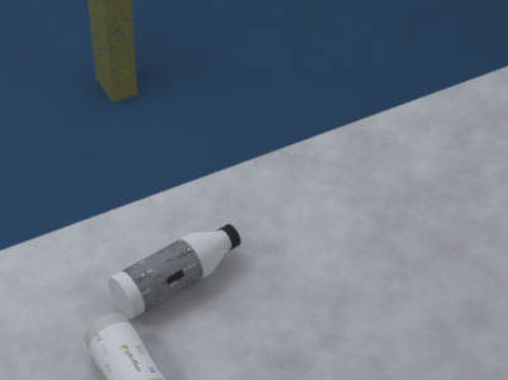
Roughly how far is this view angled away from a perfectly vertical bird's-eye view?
44 deg
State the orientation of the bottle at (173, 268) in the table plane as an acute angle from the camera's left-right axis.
39 deg
